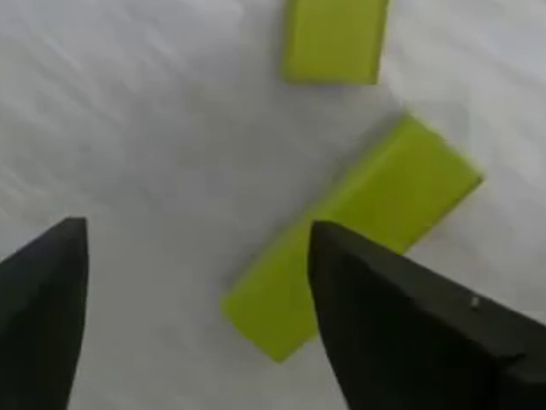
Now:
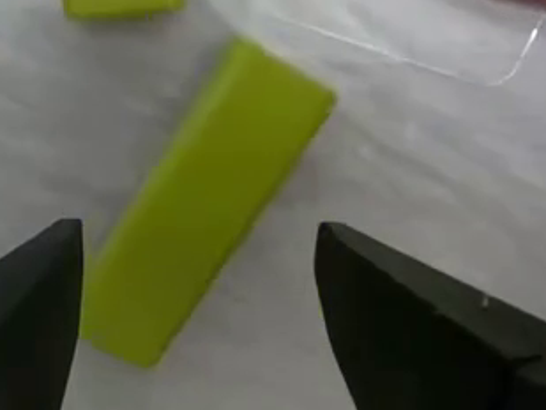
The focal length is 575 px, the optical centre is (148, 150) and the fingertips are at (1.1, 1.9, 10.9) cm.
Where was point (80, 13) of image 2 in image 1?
[293, 74]
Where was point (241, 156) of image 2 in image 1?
[394, 207]
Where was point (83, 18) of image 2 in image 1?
[295, 77]
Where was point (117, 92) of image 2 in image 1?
[298, 138]
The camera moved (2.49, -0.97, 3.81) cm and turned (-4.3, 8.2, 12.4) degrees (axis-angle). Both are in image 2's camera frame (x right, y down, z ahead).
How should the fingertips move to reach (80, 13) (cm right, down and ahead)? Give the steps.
Match in image 1: (293, 74)
Lens distortion: small
With the camera's turn undone = (293, 74) rotated by (4.3, -8.2, -12.4) degrees = (186, 12)
Shift in x = 186 - 80 = 106 px
Pixels from centre = 186 - 148 = 38 px
Depth = (focal length × move right - pixels from centre × move ahead) / shift = (575 × 2.49 - 38 × 3.81) / 106 = (1431.75 - 144.78) / 106 = 1286.97 / 106 = 12.1 cm
Right of the camera = (x - centre x) × depth / focal length = (80 - 148) × 12.1 / 575 = -1.4 cm
Down from the camera = (y - centre y) × depth / focal length = (13 - 150) × 12.1 / 575 = -2.9 cm
From the fingertips = (right, down, depth) - fingertips = (-1.4, -2.9, 12.1) - (1.1, 1.9, 10.9) = (-2.5, -4.8, 1.2) cm
Between the fingers? no
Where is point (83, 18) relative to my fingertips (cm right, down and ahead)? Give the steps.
Match in image 1: (295, 77)
Lens distortion: small
With the camera's turn undone = (295, 77) rotated by (4.3, -8.2, -12.4) degrees = (189, 14)
Shift in x = 189 - 83 = 106 px
Pixels from centre = 189 - 148 = 41 px
Depth = (focal length × move right - pixels from centre × move ahead) / shift = (575 × 2.49 - 41 × 3.81) / 106 = (1431.75 - 156.21) / 106 = 1275.54 / 106 = 12.0 cm
Right of the camera = (x - centre x) × depth / focal length = (83 - 148) × 12.0 / 575 = -1.4 cm
Down from the camera = (y - centre y) × depth / focal length = (18 - 150) × 12.0 / 575 = -2.8 cm
From the fingertips = (right, down, depth) - fingertips = (-1.4, -2.8, 12.0) - (1.1, 1.9, 10.9) = (-2.5, -4.7, 1.1) cm
Between the fingers? no
